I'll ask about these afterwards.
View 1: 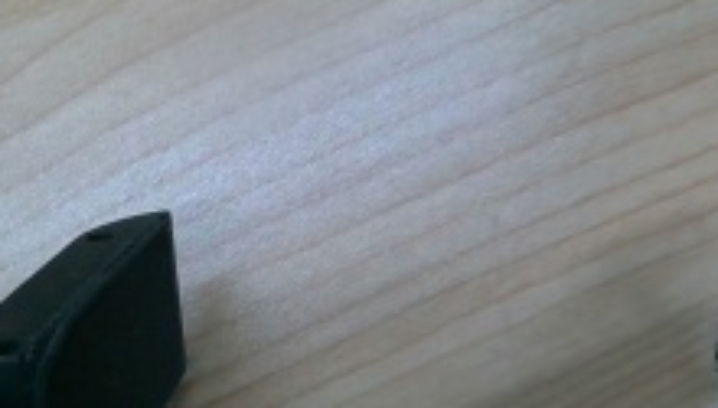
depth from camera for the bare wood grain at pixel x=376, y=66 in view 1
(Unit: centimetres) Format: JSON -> {"value_cm": 11.8}
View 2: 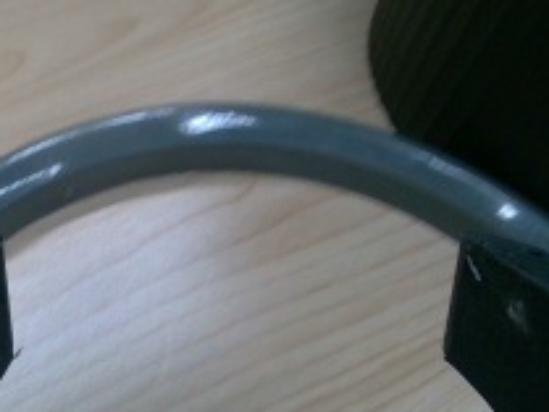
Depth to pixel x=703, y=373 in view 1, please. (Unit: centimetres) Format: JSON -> {"value_cm": 10.3}
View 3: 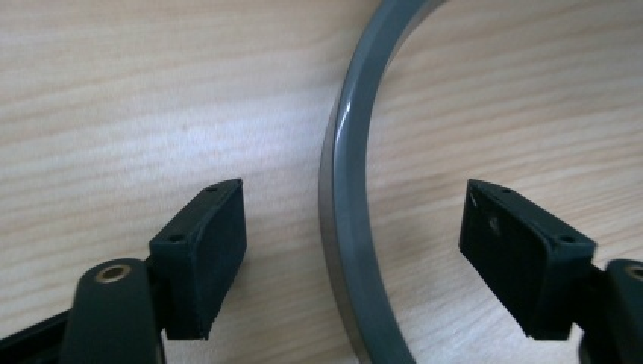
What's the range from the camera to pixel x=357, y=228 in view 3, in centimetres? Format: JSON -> {"value_cm": 8.4}
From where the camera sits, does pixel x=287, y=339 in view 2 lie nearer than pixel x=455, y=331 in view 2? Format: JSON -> {"value": false}
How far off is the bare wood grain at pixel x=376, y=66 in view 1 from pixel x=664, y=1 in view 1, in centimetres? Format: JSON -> {"value_cm": 5.2}
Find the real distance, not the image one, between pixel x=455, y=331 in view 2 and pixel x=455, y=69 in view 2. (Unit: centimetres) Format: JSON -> {"value_cm": 12.1}
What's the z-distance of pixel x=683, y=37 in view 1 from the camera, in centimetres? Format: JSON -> {"value_cm": 11.9}
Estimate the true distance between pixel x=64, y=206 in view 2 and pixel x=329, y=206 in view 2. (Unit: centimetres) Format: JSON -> {"value_cm": 9.1}
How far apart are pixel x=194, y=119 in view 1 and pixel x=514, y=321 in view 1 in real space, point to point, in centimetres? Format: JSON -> {"value_cm": 6.0}
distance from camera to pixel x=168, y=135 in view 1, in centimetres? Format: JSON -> {"value_cm": 11.5}
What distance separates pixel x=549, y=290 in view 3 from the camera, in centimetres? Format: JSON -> {"value_cm": 6.5}
